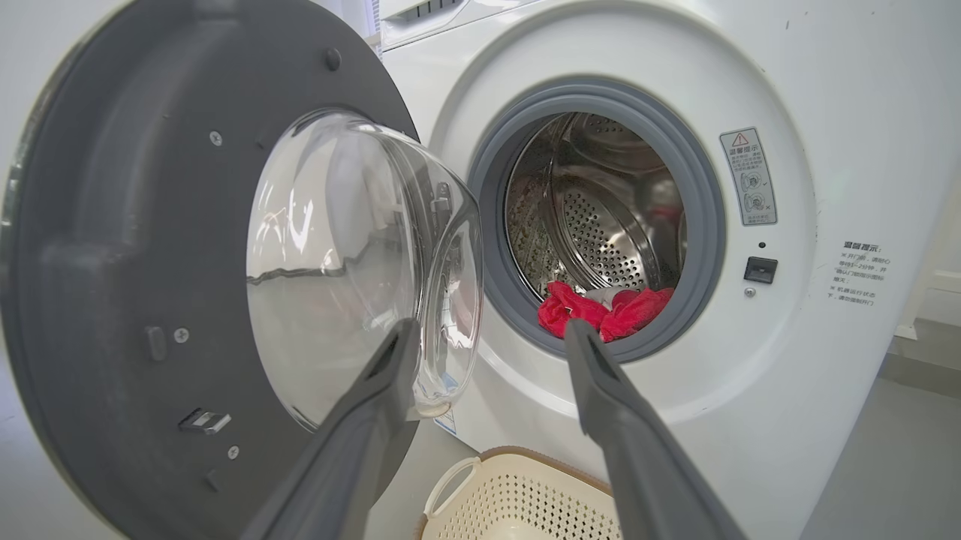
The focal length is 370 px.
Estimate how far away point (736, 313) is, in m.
0.342
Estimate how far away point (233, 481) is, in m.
0.213
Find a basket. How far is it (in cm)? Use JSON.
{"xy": [528, 499], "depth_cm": 56.0}
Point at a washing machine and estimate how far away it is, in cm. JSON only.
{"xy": [692, 148], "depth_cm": 32.5}
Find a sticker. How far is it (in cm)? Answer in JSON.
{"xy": [739, 141], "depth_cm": 30.0}
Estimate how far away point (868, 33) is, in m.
0.220
